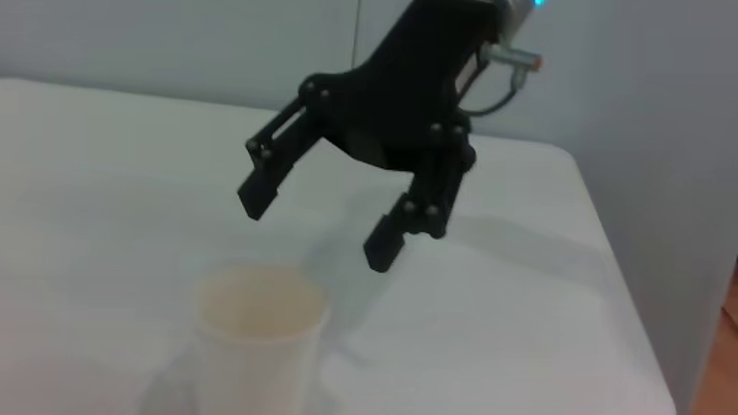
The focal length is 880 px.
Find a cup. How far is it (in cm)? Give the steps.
Location: (263, 312)
Edge pixels: (194, 360), (314, 363)
Size in the image = √((314 − 194)² + (363 − 360)²) = 120 px
Real size ≈ 5.9 cm
Depth = focal length × real size ÷ size in the image = 880 × 5.9 ÷ 120 = 43.3 cm
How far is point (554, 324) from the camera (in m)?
0.588
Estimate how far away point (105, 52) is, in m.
0.894
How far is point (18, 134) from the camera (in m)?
0.797
